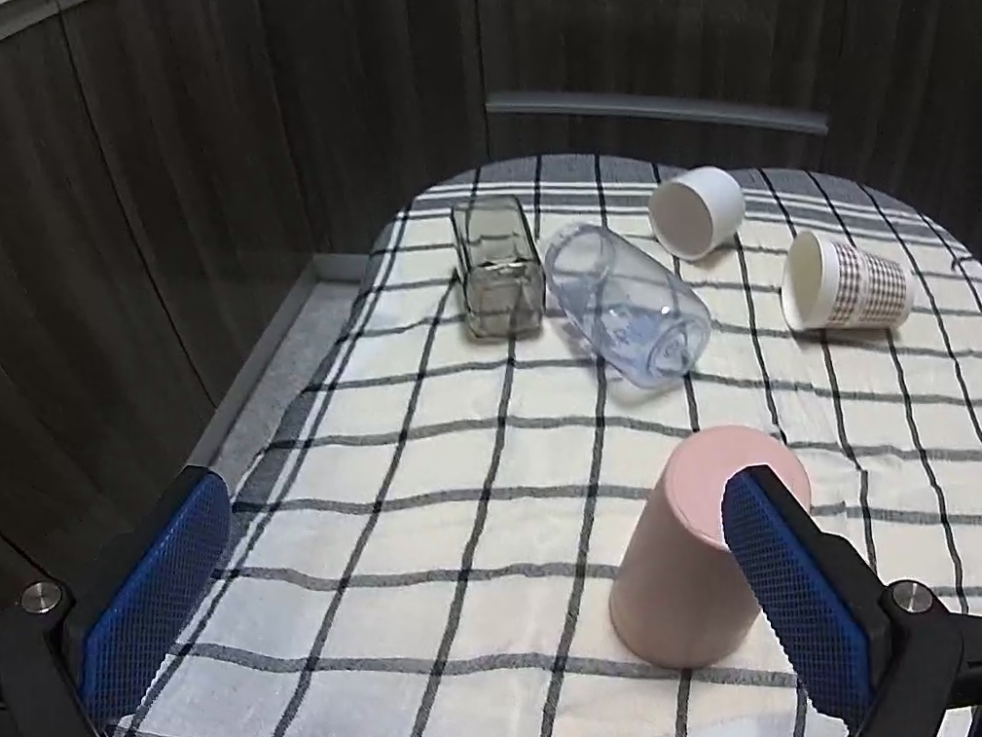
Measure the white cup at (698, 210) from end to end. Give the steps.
Actual span ≈ 6.4 cm
Edges: (676, 177), (720, 244)
Span in pixels = √((720 − 676)² + (244 − 177)²) = 80 px
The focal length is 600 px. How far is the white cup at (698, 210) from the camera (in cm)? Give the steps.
Distance from the camera = focal length × actual span / span in pixels = 600 × 6.4 / 80 = 48.0 cm
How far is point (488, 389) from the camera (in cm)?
38.4
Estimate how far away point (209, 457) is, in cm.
89.4
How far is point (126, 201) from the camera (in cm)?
67.0
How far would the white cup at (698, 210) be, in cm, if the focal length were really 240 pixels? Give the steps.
Distance from the camera = focal length × actual span / span in pixels = 240 × 6.4 / 80 = 19.2 cm
